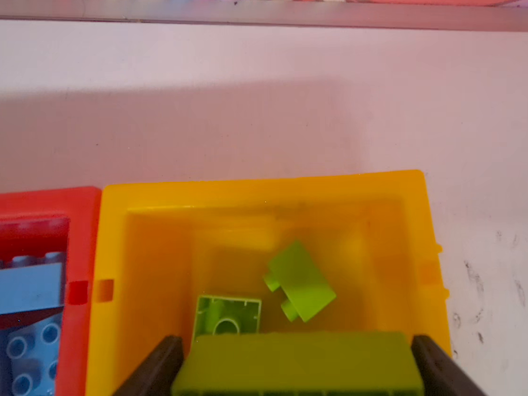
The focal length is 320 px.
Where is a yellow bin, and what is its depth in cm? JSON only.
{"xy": [156, 219], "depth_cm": 13.4}
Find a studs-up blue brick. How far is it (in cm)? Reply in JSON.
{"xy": [23, 286], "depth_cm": 14.7}
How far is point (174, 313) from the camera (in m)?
0.15
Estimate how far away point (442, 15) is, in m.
0.25
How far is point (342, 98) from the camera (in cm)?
21.6
